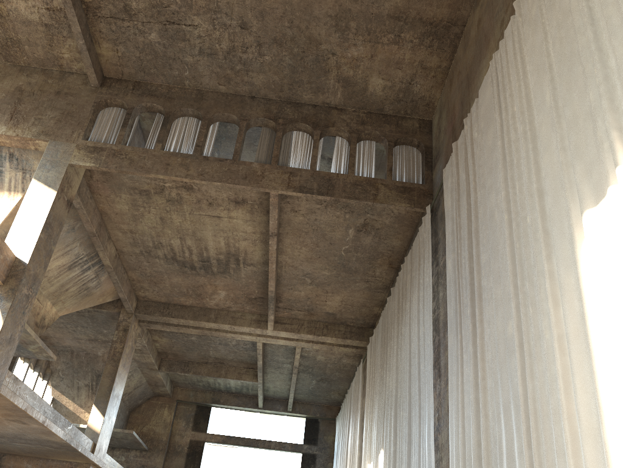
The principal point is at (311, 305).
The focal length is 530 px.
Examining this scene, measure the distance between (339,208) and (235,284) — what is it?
512 centimetres

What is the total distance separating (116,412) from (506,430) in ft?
47.2

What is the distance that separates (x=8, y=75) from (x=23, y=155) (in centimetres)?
213

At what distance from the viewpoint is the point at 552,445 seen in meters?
5.05

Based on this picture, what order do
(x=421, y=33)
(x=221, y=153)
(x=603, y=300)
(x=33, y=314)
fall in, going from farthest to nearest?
(x=221, y=153) → (x=33, y=314) → (x=421, y=33) → (x=603, y=300)

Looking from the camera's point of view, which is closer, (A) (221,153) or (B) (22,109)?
(B) (22,109)

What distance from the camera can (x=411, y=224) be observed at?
43.3 ft

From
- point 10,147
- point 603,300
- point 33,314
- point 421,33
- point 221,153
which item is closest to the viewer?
point 603,300

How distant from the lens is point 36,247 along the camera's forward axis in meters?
10.6

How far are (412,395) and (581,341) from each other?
20.8 ft

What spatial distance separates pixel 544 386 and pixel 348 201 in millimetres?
7288

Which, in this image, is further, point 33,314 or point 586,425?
point 33,314

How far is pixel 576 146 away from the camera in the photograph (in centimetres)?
521

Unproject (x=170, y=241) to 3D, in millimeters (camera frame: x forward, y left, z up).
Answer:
(14902, 3926, 1803)

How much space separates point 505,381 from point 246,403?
69.1 ft

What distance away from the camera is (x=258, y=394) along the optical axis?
24323mm

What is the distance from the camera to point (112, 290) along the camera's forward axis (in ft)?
56.9

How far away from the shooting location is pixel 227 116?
1267 centimetres

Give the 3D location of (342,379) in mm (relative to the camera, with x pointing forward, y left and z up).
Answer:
(23183, -1332, -3183)

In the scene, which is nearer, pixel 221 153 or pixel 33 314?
pixel 33 314

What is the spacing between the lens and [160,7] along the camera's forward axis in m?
11.2

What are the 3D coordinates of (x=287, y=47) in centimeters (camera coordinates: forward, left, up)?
(1168, 53, 566)

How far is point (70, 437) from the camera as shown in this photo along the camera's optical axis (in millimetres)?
13512
